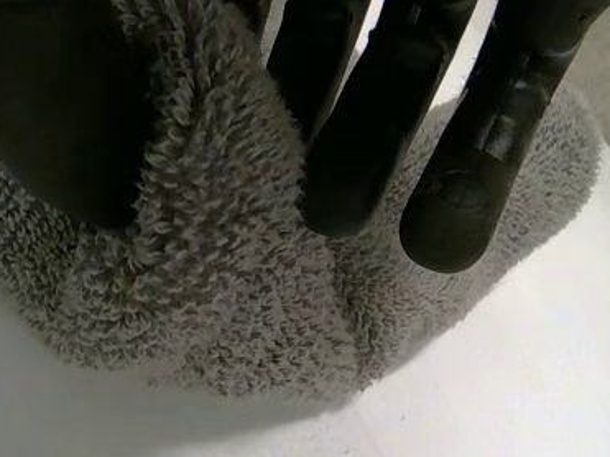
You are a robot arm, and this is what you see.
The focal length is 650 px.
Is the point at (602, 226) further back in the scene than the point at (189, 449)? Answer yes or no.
Yes.
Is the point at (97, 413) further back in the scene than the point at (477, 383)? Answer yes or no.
No.
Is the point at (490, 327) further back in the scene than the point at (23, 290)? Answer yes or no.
Yes.
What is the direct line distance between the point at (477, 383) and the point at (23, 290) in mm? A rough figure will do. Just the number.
161
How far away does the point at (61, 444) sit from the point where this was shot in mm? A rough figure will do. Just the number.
114
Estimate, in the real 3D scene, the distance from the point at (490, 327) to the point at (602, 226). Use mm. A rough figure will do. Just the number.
240
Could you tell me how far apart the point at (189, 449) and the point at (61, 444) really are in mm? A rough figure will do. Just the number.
28
